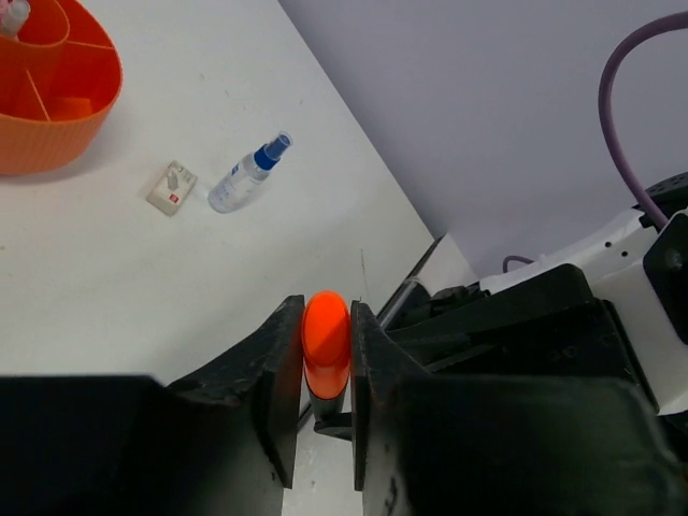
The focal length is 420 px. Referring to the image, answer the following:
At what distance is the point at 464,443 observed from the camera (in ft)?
0.103

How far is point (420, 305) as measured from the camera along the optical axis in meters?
0.669

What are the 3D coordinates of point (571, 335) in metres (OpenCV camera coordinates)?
(0.098, 0.032, 0.181)

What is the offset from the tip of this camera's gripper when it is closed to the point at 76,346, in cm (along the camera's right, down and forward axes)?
(-20.6, 5.1, 18.3)

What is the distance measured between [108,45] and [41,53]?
0.242ft

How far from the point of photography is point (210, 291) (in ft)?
1.424

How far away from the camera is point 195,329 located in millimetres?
408

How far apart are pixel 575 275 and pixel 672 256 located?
35 millimetres

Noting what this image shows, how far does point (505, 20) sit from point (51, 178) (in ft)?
2.129

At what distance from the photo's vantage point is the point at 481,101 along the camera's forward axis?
0.710m

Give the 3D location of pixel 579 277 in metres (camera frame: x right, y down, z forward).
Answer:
(0.101, 0.007, 0.179)

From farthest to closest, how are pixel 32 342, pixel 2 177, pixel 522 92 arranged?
pixel 522 92, pixel 2 177, pixel 32 342

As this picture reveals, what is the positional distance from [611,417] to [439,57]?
2.556 ft

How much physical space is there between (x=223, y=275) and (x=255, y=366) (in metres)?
0.384

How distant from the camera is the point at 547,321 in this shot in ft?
0.597

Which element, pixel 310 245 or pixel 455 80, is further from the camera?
pixel 455 80

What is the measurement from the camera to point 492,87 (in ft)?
2.271

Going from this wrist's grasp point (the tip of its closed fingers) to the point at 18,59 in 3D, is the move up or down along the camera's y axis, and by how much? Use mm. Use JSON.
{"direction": "up", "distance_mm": 154}

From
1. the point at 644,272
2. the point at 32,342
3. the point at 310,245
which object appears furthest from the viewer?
the point at 310,245

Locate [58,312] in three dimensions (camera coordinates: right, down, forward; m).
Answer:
(-0.227, 0.040, 0.332)

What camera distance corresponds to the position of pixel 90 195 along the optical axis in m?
0.386

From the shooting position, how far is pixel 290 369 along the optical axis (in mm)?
88

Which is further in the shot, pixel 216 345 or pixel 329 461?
pixel 329 461

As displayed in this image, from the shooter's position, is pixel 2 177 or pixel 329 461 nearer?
pixel 2 177

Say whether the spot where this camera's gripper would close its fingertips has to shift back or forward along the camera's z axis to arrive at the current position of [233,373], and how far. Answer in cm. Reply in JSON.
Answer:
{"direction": "back", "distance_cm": 6.9}

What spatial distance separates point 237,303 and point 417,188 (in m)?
0.500

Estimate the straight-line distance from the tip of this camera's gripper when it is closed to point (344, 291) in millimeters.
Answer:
431
